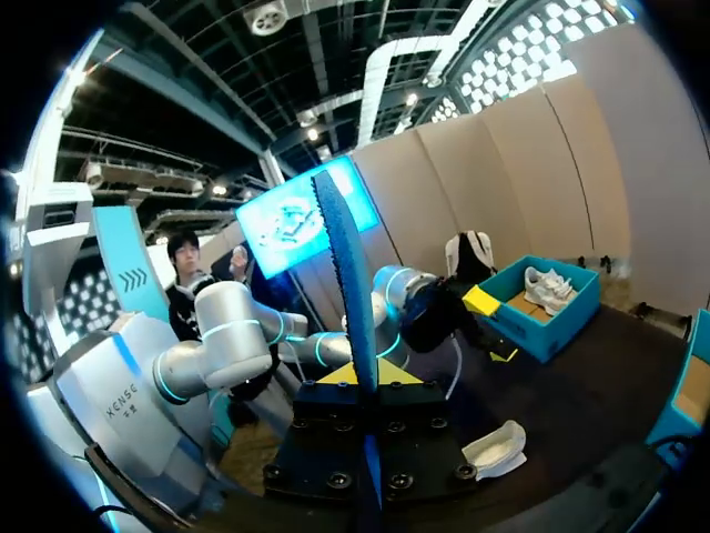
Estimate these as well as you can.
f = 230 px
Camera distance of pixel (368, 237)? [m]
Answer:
2.09
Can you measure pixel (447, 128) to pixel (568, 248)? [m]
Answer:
1.72
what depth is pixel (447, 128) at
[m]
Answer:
1.86
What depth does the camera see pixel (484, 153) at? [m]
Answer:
1.93
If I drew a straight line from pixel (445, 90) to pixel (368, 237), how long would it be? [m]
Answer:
4.85
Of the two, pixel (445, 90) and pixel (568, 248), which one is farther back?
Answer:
pixel (445, 90)
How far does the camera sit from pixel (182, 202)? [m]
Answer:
4.15
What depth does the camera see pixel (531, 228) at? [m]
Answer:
2.07
